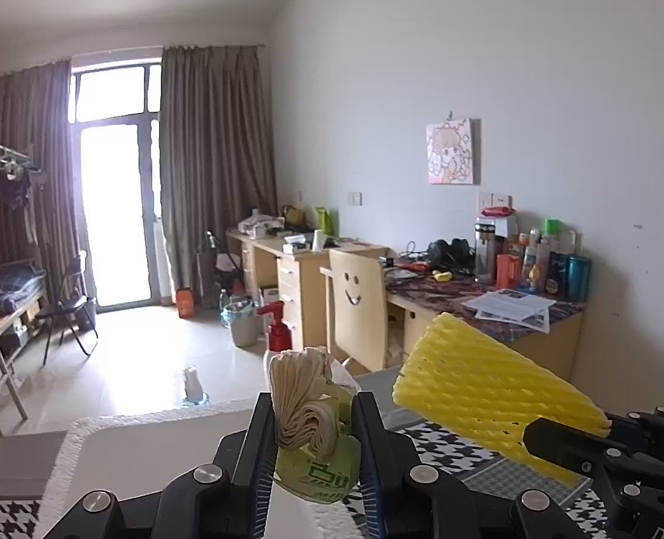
Can you see a white foam box? Reply YES or NO. -> YES.
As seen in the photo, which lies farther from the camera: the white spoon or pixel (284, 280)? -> The camera can't see the white spoon from here.
Give a pixel on the green tissue pack, and its distance along the optical axis in m. -> (321, 475), 0.092 meters
From this vantage point, how far off is pixel (499, 23)? -> 1.187 meters.
Give the depth of pixel (348, 113) relative to the camera. -> Roughly 2.380 meters.
